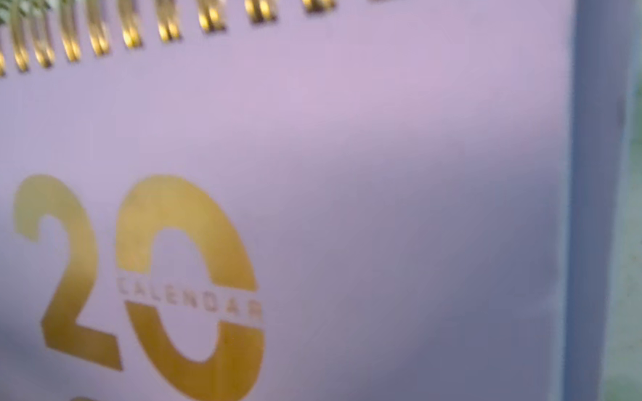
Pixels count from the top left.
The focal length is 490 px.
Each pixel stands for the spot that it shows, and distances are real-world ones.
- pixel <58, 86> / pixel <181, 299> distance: 3.9 centimeters.
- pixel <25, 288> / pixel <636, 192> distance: 13.2 centimeters.
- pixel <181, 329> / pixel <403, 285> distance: 4.4 centimeters.
